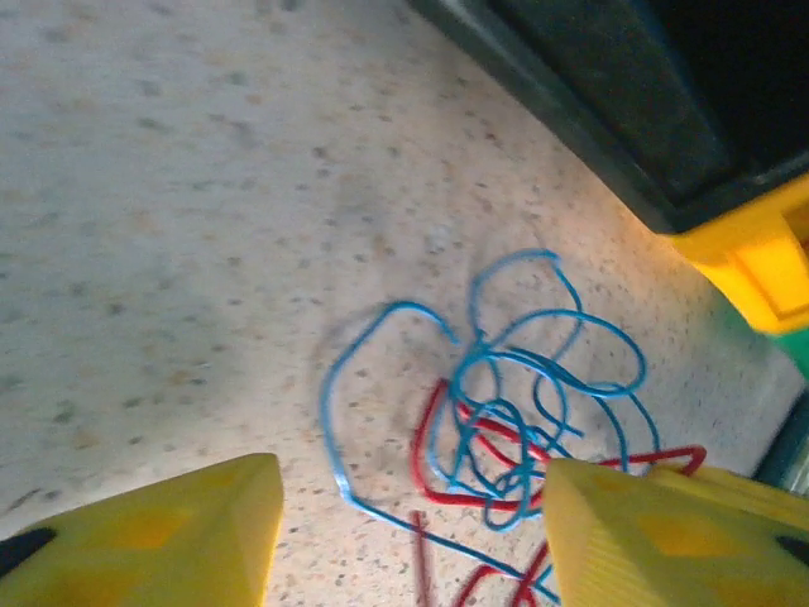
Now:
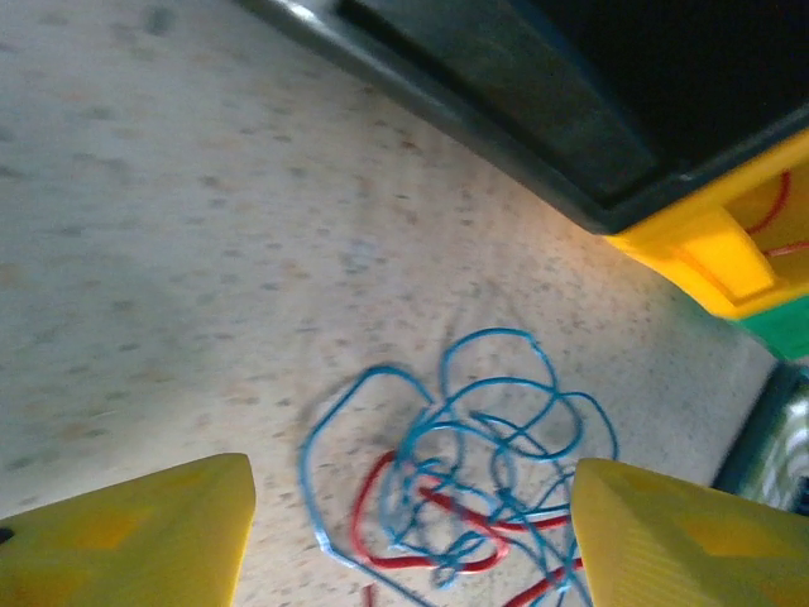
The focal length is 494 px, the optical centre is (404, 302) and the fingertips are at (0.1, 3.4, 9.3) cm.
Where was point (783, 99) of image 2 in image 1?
out of view
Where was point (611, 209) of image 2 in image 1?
[680, 207]
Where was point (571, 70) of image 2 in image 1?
[666, 63]
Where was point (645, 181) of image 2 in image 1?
[717, 181]
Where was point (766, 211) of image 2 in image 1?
out of view
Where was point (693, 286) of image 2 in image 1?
[740, 296]
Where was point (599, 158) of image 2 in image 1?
[677, 154]
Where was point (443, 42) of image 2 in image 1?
[555, 26]
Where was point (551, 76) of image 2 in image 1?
[646, 68]
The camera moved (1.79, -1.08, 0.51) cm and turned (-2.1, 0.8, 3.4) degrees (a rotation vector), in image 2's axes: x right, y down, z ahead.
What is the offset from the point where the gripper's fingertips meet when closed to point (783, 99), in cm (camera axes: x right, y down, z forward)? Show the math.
Same point in image 1: out of view, so can't triangulate
Depth ≈ 11.1 cm
Right of the camera = (x − centre x) × depth / focal length = (783 − 404) × 11.1 / 494 = 8.5 cm
Down from the camera = (y − centre y) × depth / focal length = (99 − 302) × 11.1 / 494 = -4.6 cm
From the fingertips = (right, down, depth) − fingertips = (8.5, -4.6, 11.1) − (0.1, 3.4, 9.3) = (8.4, -8.0, 1.8) cm
Is that point where the fingertips would close? no
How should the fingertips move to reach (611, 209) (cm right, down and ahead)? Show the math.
Same point in image 1: (680, 207)
Lens distortion: small
With the camera's turn undone = (680, 207) rotated by (2.1, -0.8, -3.4) degrees = (667, 173)
Disparity in x = 667 − 611 = 56 px
Pixels from centre = 667 − 404 = 263 px
Depth = (focal length × move right − pixels from centre × move ahead) / disparity = (494 × 1.79 − 263 × 0.51) / 56 = (884.26 − 134.13) / 56 = 750.13 / 56 = 13.4 cm
Right of the camera = (x − centre x) × depth / focal length = (611 − 404) × 13.4 / 494 = 5.6 cm
Down from the camera = (y − centre y) × depth / focal length = (209 − 302) × 13.4 / 494 = -2.5 cm
From the fingertips = (right, down, depth) − fingertips = (5.6, -2.5, 13.4) − (0.1, 3.4, 9.3) = (5.5, -5.9, 4.1) cm
Is that point where the fingertips would close? no
